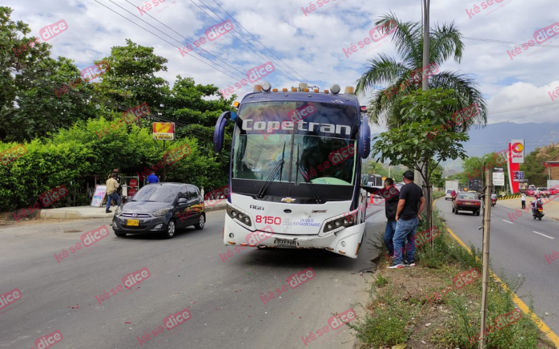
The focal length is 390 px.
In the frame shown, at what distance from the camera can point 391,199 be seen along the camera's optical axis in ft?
26.8

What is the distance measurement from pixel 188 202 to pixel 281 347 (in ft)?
29.2

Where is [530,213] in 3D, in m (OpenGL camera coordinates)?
(19.61, -3.03, -30.83)

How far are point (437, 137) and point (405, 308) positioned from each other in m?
3.80

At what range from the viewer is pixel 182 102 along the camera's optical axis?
34906 mm

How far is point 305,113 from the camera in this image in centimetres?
779

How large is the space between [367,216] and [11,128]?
22437mm

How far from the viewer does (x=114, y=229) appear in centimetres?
1105

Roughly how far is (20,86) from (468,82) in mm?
26286

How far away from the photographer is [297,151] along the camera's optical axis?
7.60 m

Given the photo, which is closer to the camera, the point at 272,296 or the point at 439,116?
the point at 272,296

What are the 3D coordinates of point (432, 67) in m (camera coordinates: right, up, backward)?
(5.63, 3.95, -14.55)

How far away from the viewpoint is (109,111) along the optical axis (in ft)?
101

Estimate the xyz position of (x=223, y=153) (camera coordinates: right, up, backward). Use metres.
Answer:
(-5.16, 1.95, -36.22)

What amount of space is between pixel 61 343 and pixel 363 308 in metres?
3.58

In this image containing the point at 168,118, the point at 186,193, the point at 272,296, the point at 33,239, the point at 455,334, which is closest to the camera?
the point at 455,334

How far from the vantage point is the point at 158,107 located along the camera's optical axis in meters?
34.0

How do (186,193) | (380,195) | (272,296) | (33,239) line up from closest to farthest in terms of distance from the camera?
(272,296), (380,195), (33,239), (186,193)

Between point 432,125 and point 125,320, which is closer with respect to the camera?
point 125,320

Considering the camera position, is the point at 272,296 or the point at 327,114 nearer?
the point at 272,296

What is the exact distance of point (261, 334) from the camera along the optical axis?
4535 millimetres

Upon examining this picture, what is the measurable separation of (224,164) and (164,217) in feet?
83.6

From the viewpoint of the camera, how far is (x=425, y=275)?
6430 mm
